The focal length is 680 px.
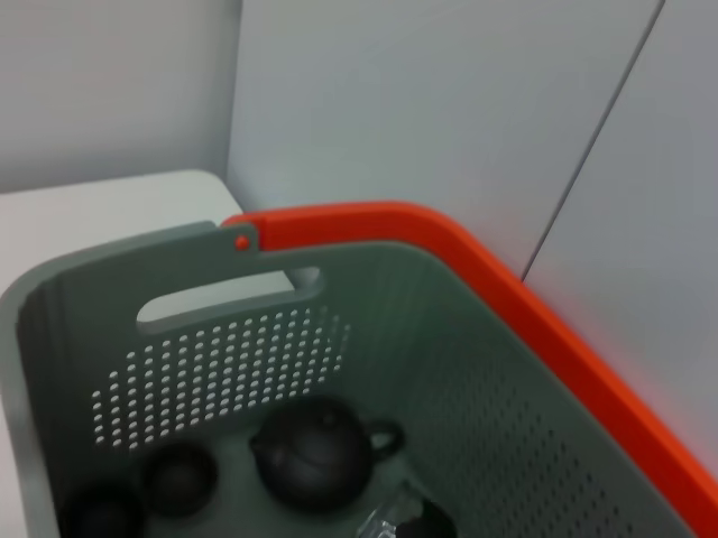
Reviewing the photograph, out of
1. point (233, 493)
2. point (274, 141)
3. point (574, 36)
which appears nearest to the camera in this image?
point (574, 36)

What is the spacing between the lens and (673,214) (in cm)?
30.6

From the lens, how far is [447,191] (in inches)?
17.03

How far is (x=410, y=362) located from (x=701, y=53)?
10.46 inches

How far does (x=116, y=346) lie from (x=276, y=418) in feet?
0.428

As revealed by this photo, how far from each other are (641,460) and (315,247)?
0.671 ft

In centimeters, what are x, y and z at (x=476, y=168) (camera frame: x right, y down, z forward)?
(6.6, -6.2, 40.5)

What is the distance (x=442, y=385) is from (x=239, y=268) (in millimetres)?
158

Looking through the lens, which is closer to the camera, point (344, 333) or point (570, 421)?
point (570, 421)

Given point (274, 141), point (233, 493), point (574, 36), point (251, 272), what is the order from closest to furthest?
1. point (574, 36)
2. point (251, 272)
3. point (233, 493)
4. point (274, 141)

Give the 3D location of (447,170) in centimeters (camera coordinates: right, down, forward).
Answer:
(5.1, -6.4, 42.8)

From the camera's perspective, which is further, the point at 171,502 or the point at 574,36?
the point at 171,502

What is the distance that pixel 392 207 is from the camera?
0.406m

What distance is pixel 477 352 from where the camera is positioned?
0.410m

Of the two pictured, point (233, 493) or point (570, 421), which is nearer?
point (570, 421)

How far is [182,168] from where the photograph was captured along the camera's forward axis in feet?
2.376

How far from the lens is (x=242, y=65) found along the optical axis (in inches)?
25.48

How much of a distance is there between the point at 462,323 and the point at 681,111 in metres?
0.175

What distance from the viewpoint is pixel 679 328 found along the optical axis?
316 mm

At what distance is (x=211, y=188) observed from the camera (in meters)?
0.704

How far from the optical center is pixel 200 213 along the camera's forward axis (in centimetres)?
66.9

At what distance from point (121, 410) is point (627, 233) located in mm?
297

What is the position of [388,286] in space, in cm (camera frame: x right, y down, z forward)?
(1.5, 0.9, 43.9)
